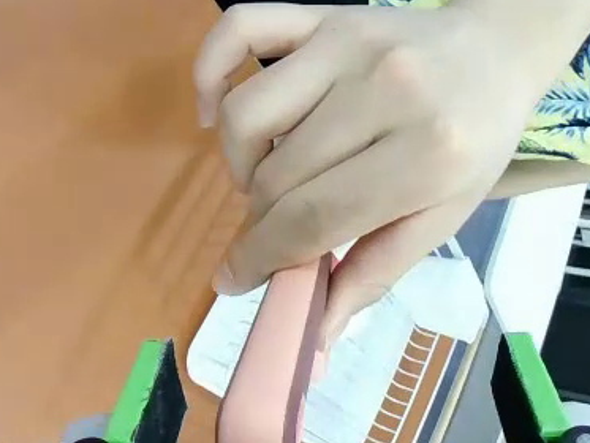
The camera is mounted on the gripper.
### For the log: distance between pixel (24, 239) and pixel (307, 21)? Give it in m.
A straight line from pixel (24, 239) to pixel (307, 21) would be 0.32 meters long.

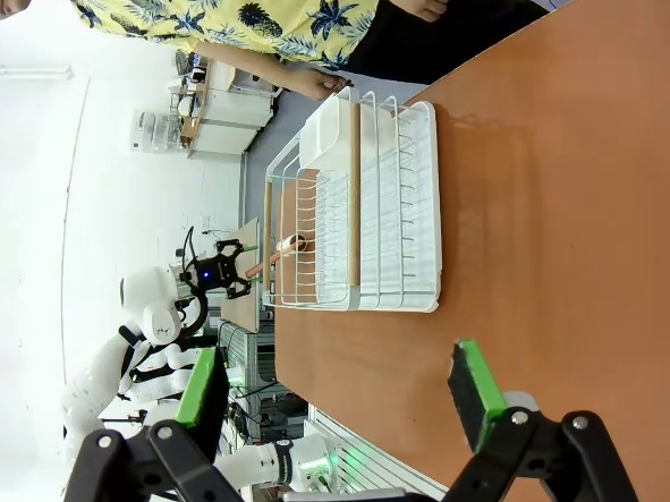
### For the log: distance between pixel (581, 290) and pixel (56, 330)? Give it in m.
A straight line from pixel (581, 290) to pixel (56, 330) would be 3.62 meters long.

